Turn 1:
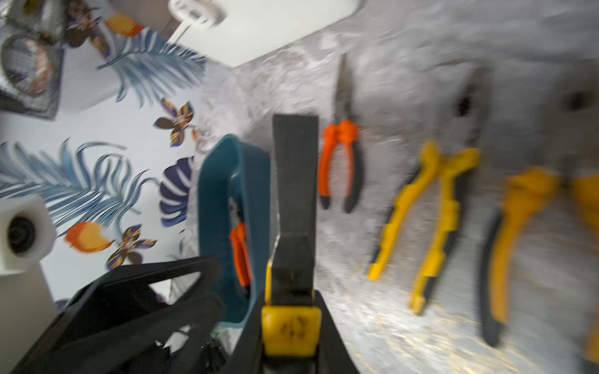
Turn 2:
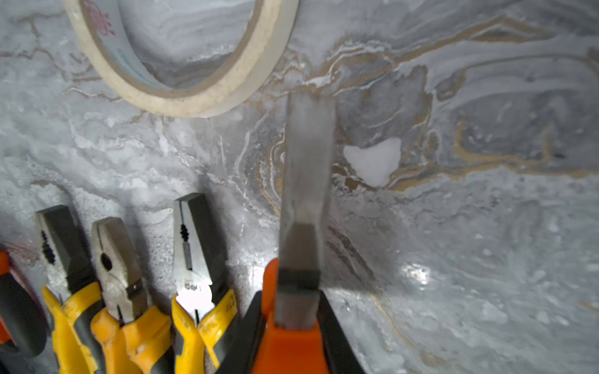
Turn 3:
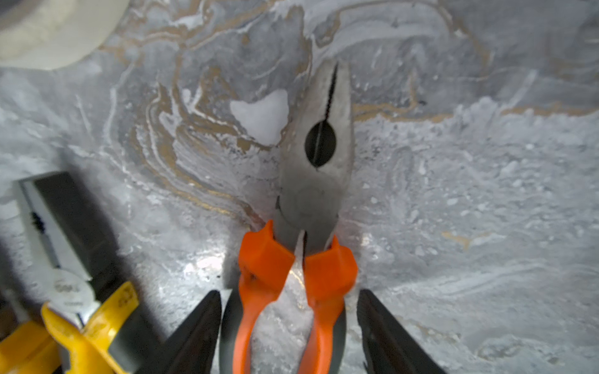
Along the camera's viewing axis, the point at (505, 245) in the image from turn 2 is 8.3 cm out.
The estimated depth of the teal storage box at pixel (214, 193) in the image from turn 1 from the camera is 42.0 cm.
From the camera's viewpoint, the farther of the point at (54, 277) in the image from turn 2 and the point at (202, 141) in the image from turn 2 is the point at (54, 277) in the image from turn 2.
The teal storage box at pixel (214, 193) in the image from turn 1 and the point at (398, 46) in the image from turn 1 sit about 36.9 cm from each other.
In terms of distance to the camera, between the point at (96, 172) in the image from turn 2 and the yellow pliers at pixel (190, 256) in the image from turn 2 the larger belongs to the point at (96, 172) in the image from turn 2.
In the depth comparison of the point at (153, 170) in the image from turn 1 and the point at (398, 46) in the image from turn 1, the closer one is the point at (398, 46) in the image from turn 1.
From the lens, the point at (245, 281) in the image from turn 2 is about 11.4 cm away.
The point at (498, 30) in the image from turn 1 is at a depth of 16.1 cm.
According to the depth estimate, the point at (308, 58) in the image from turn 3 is 7.3 cm from the camera.
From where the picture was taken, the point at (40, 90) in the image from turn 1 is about 39.9 cm away.
